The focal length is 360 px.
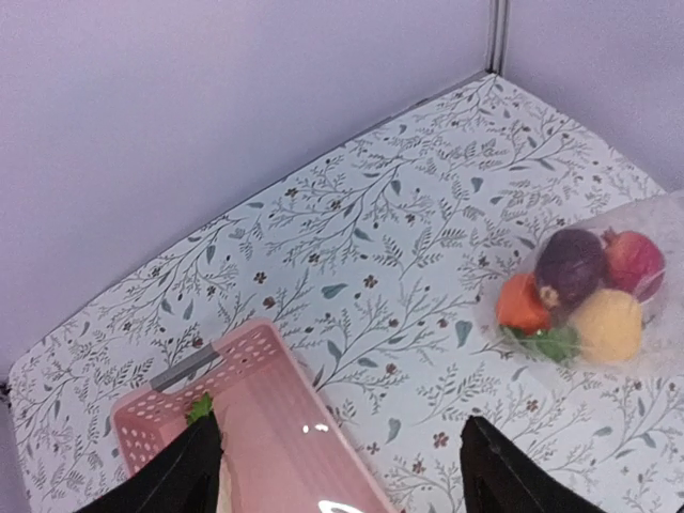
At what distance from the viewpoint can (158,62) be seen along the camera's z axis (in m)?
0.34

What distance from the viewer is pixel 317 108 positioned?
1.727ft

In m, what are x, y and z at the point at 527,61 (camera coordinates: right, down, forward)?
(0.384, -0.388, 0.606)

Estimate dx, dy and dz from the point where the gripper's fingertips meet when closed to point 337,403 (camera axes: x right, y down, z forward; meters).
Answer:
(-0.002, 0.108, 0.269)

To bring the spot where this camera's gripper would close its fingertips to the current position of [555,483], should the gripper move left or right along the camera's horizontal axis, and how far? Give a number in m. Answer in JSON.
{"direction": "right", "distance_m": 0.044}

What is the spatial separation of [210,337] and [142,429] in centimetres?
14.3

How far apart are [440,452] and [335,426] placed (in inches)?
4.83

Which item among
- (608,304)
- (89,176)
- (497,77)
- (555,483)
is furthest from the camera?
(497,77)

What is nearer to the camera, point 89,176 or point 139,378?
point 89,176

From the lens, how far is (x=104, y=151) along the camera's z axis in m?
0.37

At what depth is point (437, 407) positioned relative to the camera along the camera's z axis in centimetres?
34.4

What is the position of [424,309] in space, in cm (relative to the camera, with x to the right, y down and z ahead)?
(9.8, 6.6, 40.6)

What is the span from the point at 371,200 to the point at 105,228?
38.0 centimetres

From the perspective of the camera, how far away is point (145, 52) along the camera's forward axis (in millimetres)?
326

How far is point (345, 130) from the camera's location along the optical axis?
0.59m

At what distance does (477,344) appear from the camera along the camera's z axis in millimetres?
372

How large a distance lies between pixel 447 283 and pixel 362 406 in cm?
17.2

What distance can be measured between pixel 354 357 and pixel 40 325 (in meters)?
0.51

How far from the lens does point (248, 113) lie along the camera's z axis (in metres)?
0.47

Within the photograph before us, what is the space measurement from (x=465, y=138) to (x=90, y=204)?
56.5cm

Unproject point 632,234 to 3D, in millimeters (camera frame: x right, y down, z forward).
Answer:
(284, -17, 275)

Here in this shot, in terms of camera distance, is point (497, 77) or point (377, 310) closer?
point (377, 310)

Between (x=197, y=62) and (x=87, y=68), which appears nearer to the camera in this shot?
(x=87, y=68)

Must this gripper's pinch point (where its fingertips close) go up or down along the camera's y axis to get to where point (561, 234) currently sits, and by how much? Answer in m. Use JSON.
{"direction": "up", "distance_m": 0.069}

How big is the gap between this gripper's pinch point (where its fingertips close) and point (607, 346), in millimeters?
276

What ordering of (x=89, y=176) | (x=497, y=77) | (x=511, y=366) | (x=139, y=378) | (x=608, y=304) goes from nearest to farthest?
(x=608, y=304) < (x=511, y=366) < (x=89, y=176) < (x=139, y=378) < (x=497, y=77)

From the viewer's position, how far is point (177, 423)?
368 millimetres
